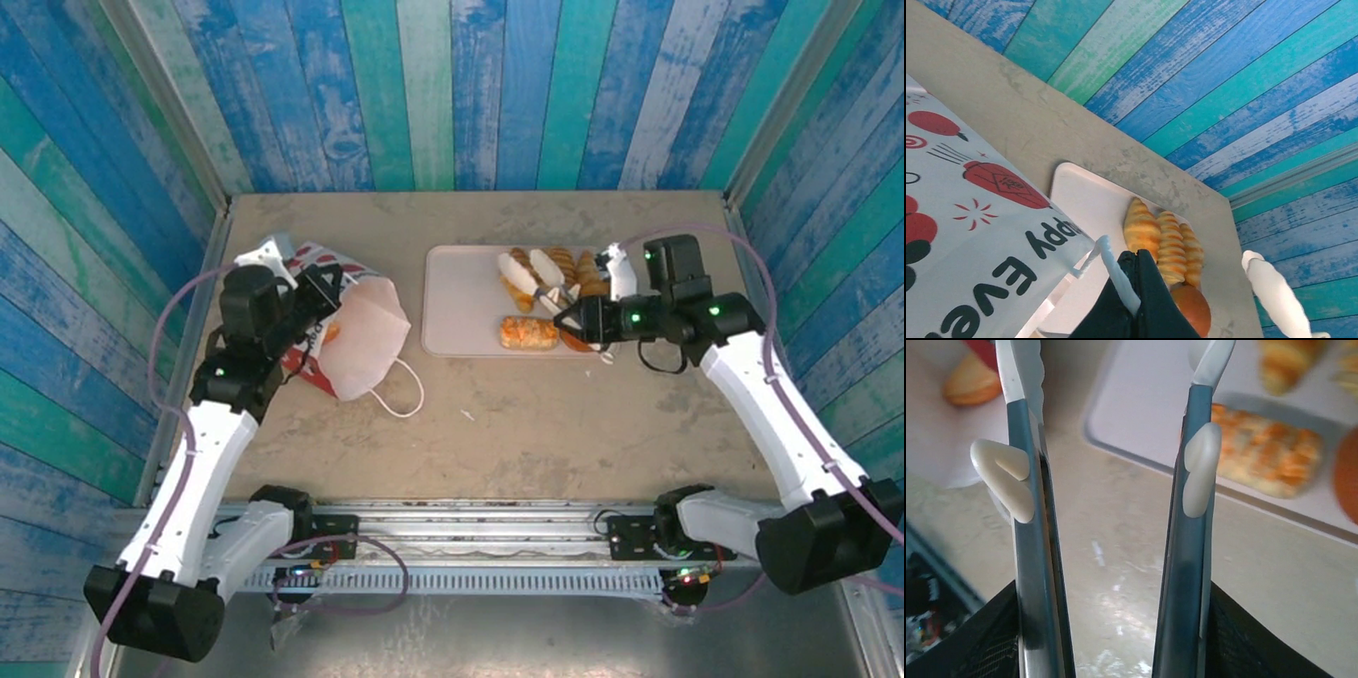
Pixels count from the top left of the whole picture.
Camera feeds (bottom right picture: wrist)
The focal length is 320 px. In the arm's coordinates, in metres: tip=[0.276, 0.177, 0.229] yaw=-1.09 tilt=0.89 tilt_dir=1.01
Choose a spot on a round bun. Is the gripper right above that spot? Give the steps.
Round bun: pixel (1352, 476)
Spot straight below the gripper: (1111, 590)
Error right in the image ≈ 0.083 m
Error up in the image ≈ 0.065 m
Image right, in the arm's axes = (cos(yaw), sin(yaw)) = (cos(-1.09), sin(-1.09)) = (0.462, -0.887)
Image up, in the arm's axes = (-sin(yaw), cos(yaw)) = (0.887, 0.462)
Move = error right × image right + error up × image up = 0.083 × (0.462, -0.887) + 0.065 × (0.887, 0.462) = (0.096, -0.044) m
New position = tip + move = (0.276, 0.177) + (0.096, -0.044) = (0.372, 0.133) m
Distance to move = √(0.096² + (-0.044)²) = 0.106 m
Lined up (within 0.02 m)? 0.106 ≥ 0.02, so no
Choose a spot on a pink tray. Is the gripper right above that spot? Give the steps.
Pink tray: pixel (1142, 405)
Spot straight below the gripper: (1111, 590)
Error right in the image ≈ -0.092 m, after correcting for the viewing angle (in raw pixels, the point is right of the landing spot)
Error up in the image ≈ 0.185 m
Image right, in the arm's axes = (cos(yaw), sin(yaw)) = (cos(-1.09), sin(-1.09)) = (0.462, -0.887)
Image up, in the arm's axes = (-sin(yaw), cos(yaw)) = (0.887, 0.462)
Move = error right × image right + error up × image up = -0.092 × (0.462, -0.887) + 0.185 × (0.887, 0.462) = (0.122, 0.167) m
New position = tip + move = (0.276, 0.177) + (0.122, 0.167) = (0.398, 0.344) m
Distance to move = √(0.122² + 0.167²) = 0.207 m
Lined up (within 0.02 m)? 0.207 ≥ 0.02, so no
